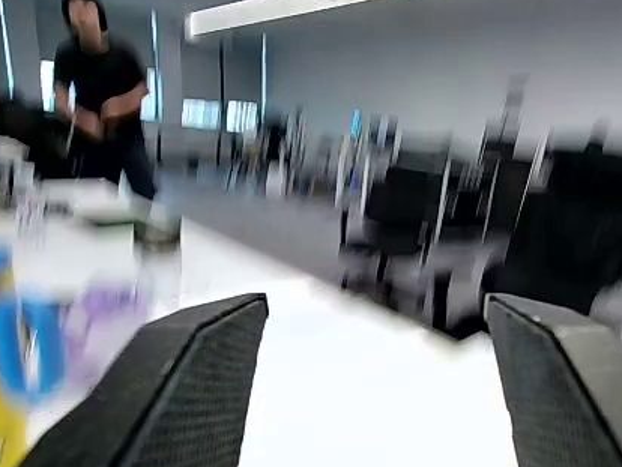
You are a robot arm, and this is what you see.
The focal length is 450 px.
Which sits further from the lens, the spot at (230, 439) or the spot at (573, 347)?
The spot at (230, 439).
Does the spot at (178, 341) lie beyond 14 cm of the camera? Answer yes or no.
No.
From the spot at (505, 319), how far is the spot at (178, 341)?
Approx. 5.8 cm.
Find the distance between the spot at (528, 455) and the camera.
Approx. 7.0 cm.
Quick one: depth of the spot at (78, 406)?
Approx. 6.4 cm.
